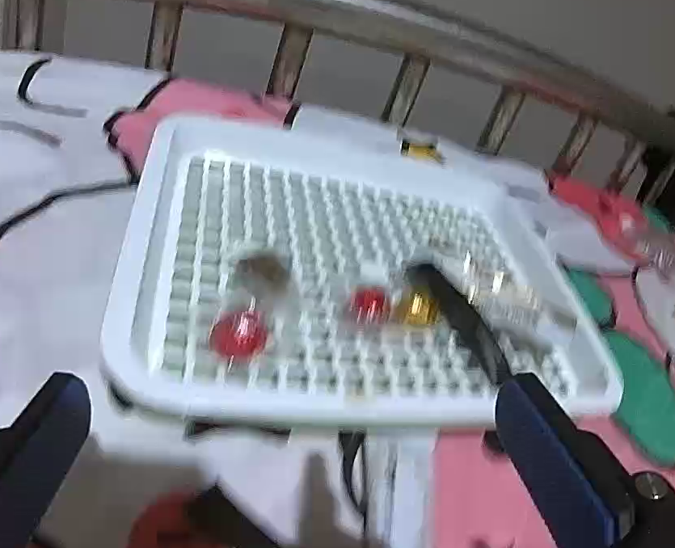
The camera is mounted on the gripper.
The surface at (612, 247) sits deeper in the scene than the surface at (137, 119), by 0.13 meters.
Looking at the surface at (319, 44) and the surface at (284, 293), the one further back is the surface at (319, 44).
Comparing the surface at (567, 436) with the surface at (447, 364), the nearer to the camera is the surface at (567, 436).
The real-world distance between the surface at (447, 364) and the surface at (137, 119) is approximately 0.32 meters.
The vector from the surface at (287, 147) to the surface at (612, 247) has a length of 0.40 meters.
